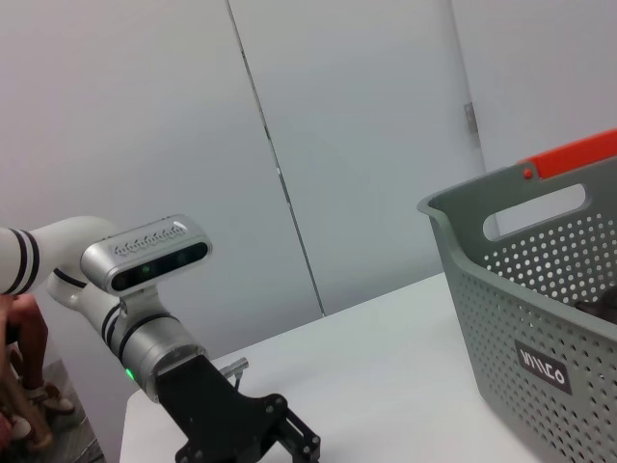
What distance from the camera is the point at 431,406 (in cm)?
55.6

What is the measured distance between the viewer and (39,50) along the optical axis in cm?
79.3

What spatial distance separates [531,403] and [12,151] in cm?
74.0

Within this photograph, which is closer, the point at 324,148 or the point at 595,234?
the point at 595,234

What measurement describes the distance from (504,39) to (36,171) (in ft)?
2.16

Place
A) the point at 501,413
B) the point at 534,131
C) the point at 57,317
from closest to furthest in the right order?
the point at 501,413 → the point at 534,131 → the point at 57,317

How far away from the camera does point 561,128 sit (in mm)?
706

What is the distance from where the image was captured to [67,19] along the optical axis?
0.79 m

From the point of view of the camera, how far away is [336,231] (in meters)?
0.90

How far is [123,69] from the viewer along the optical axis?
81.3cm

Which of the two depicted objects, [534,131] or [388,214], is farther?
[388,214]

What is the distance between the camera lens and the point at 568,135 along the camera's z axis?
0.70 m

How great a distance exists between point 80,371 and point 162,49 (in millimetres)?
501

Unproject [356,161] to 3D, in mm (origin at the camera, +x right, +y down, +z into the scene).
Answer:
(62, -109, 880)

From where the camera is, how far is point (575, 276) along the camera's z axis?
581 millimetres

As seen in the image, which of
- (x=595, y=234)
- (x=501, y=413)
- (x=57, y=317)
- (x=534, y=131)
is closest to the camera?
(x=501, y=413)

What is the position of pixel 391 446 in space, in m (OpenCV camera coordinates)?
(0.068, 0.187, 0.517)

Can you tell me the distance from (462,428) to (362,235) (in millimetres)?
435

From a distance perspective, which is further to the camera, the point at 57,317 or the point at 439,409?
the point at 57,317

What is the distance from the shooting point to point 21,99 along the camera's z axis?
0.81 metres

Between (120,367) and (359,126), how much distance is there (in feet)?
1.71

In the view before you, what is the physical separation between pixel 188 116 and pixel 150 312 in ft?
1.26

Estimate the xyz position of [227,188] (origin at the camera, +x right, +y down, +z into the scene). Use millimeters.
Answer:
(-131, -67, 867)
